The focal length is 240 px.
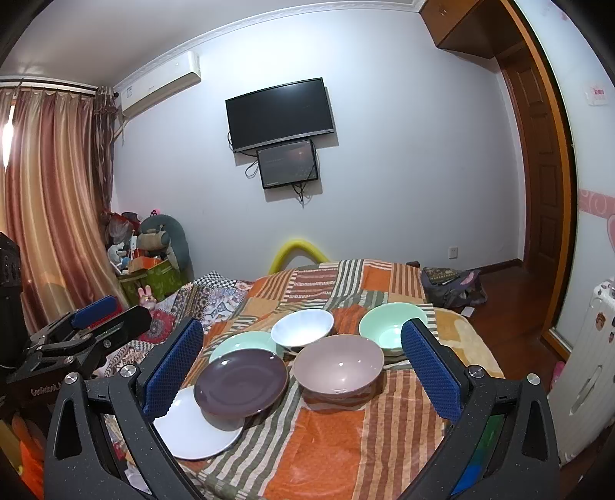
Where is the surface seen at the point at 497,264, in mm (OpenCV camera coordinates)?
(1811, 76, 1640)

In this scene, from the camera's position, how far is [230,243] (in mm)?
1815

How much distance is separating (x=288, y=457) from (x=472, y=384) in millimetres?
320

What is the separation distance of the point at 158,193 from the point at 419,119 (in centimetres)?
219.0

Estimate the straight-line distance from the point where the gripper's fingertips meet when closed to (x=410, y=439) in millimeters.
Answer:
302

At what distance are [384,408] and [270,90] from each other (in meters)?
1.802

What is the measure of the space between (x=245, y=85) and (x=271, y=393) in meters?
1.914

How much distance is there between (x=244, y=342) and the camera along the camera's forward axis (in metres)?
0.572

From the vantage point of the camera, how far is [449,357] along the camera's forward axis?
7.9 centimetres

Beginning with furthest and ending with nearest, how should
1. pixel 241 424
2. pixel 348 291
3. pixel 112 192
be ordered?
1. pixel 112 192
2. pixel 348 291
3. pixel 241 424

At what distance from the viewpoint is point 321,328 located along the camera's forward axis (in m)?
0.532

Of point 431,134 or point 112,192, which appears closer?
point 431,134

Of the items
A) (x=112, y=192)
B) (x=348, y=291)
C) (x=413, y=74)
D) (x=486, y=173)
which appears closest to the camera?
(x=348, y=291)

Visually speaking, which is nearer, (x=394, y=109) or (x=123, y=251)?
(x=394, y=109)

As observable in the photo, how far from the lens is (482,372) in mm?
64

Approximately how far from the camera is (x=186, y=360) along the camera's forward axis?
94 millimetres

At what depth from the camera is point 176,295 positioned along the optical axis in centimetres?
107.6

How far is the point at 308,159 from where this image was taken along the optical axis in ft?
4.927

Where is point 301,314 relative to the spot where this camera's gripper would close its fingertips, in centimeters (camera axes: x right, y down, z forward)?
(0.0, 10.8, 44.7)

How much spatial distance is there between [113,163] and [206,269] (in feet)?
4.948

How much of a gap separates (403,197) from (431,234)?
0.375 metres

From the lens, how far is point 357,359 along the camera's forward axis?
39.8cm

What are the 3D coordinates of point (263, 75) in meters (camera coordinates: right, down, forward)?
(-0.285, -1.365, 1.403)

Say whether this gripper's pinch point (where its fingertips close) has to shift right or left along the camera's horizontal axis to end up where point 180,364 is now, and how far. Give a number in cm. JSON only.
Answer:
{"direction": "left", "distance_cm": 5.5}

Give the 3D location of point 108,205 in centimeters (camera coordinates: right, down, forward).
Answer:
(-179.7, -47.2, 164.3)

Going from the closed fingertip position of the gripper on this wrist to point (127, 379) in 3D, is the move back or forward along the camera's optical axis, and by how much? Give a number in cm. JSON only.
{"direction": "back", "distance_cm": 6.7}

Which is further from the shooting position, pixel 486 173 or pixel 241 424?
pixel 486 173
